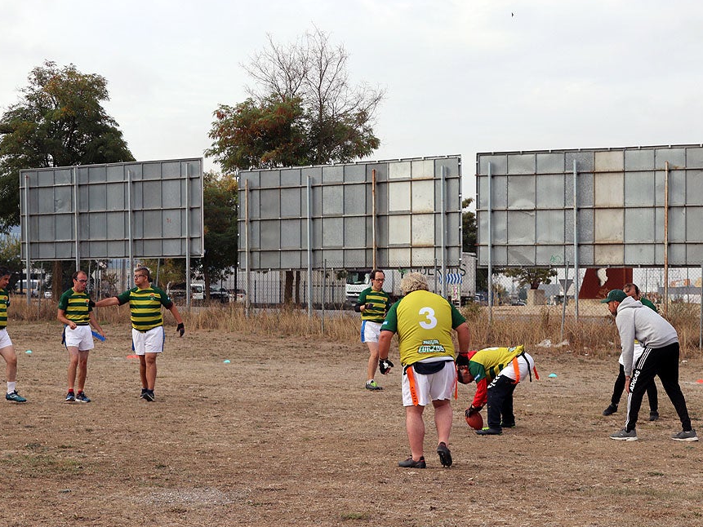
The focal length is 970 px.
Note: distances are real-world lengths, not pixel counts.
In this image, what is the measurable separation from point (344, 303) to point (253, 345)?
11.0 metres

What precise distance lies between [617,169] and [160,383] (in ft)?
50.3

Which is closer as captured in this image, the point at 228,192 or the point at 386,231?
the point at 386,231

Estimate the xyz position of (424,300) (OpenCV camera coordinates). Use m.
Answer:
(0.63, 0.32, 8.40)

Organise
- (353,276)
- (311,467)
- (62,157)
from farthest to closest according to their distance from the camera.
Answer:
(353,276)
(62,157)
(311,467)

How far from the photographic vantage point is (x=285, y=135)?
42.8 m

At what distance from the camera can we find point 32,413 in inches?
466

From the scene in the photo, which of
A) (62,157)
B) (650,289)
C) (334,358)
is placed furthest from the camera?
(62,157)

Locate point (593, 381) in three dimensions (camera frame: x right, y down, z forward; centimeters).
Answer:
(423, 206, 1703)

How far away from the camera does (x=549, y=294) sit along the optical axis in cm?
4410

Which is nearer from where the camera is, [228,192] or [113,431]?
[113,431]

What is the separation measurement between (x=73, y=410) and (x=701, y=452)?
289 inches

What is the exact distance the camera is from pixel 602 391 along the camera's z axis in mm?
15214

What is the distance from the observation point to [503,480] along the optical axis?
784cm

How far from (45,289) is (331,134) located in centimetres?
3070

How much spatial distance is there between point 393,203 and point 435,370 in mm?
20477

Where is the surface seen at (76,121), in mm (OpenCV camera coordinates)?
(-11933, -6144, 42050)

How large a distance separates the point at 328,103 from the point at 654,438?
1444 inches

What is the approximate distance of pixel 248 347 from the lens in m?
24.3

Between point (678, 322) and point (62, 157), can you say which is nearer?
point (678, 322)

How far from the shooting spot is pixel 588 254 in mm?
26419

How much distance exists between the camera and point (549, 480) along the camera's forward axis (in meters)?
7.91

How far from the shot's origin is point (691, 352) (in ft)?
70.5
